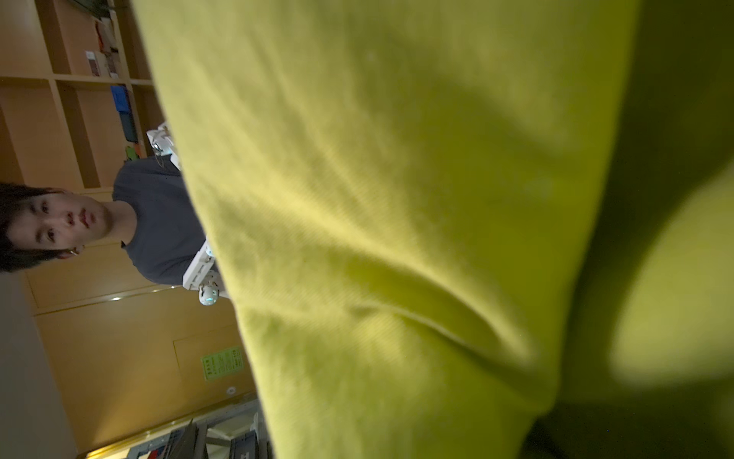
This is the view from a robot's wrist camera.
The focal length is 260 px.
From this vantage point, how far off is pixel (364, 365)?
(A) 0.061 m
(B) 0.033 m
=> A
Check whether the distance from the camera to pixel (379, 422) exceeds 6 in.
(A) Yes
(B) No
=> B
